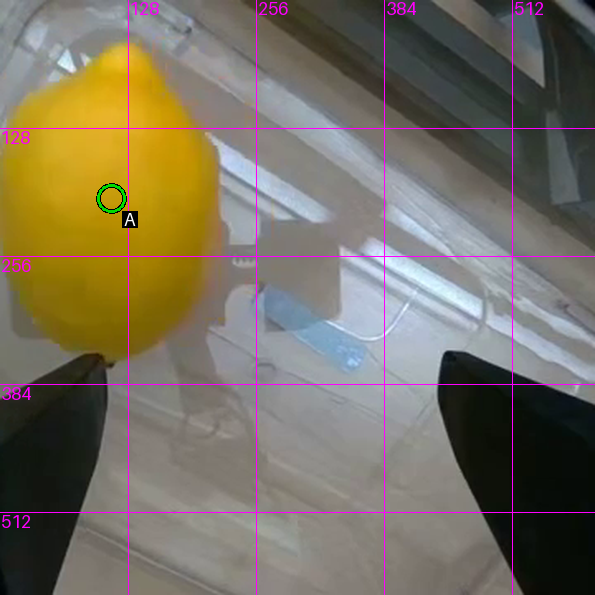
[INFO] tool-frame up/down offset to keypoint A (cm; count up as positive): 3.6
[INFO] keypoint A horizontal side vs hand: left
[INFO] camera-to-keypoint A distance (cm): 10.9
